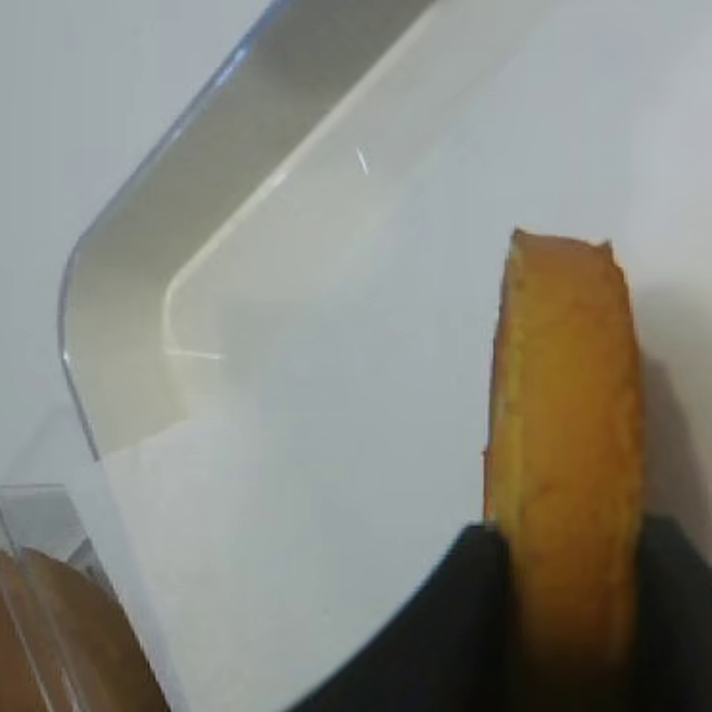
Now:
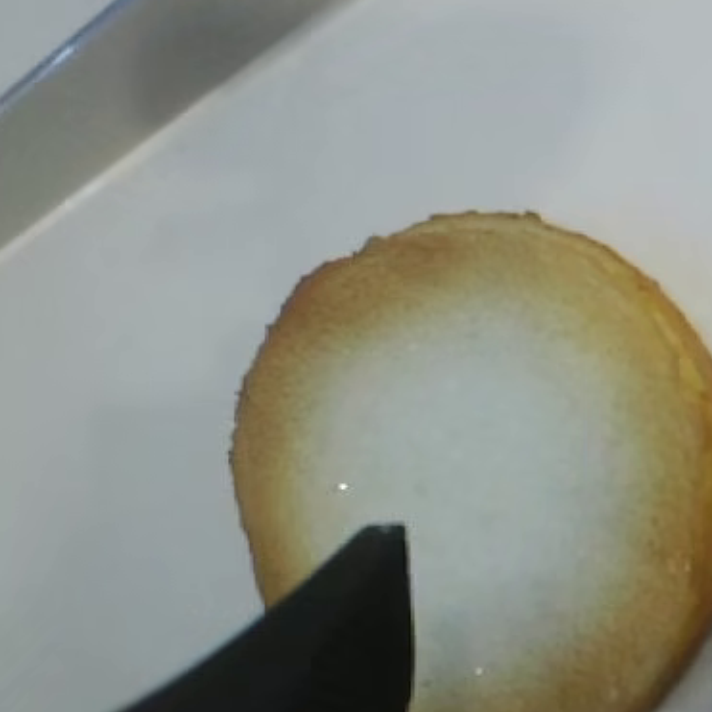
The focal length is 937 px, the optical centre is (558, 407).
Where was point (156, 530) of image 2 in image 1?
[432, 450]
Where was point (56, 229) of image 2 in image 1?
[296, 175]
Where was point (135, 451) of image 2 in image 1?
[401, 379]
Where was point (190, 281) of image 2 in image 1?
[433, 206]
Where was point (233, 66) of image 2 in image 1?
out of view
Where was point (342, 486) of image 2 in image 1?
hidden
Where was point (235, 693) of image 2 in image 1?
on the gripper
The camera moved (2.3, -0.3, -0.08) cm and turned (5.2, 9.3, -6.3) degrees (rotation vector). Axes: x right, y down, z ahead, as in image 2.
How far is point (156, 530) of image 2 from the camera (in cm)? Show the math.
Same point in image 1: (432, 450)
Lens distortion: small
Without the rotation = (432, 450) rotated by (-5.2, -9.3, 6.3) degrees = (262, 516)
Disparity in x = 262 - 156 = 106 px
Pixels from centre = 262 - 558 = -296 px
Depth = (focal length · move right - pixels from centre · move ahead) / disparity = (937 · 2.3 - (-296) · (-0.08)) / 106 = (2155.1 - 23.68) / 106 = 2131.42 / 106 = 20.1 cm
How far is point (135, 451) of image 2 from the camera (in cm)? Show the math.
Same point in image 1: (401, 379)
Lens distortion: small
Without the rotation = (401, 379) rotated by (-5.2, -9.3, 6.3) degrees = (238, 438)
Disparity in x = 238 - 135 = 103 px
Pixels from centre = 238 - 558 = -320 px
Depth = (focal length · move right - pixels from centre · move ahead) / disparity = (937 · 2.3 - (-320) · (-0.08)) / 103 = (2155.1 - 25.6) / 103 = 2129.5 / 103 = 20.7 cm
